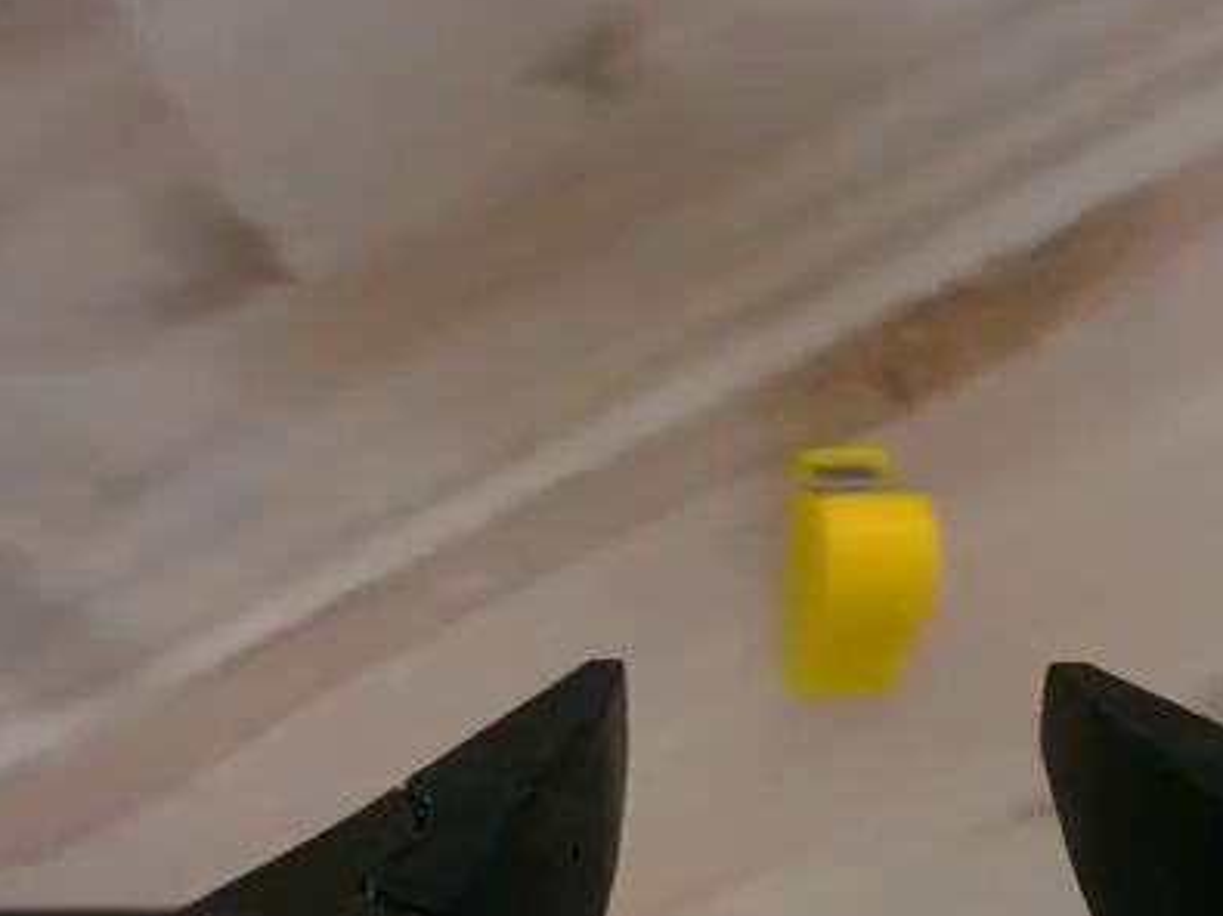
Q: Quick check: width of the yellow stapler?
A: 2.2 centimeters or so.
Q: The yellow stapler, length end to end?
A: Roughly 4.0 centimeters at its longest.
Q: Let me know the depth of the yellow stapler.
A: Roughly 14.5 centimeters.
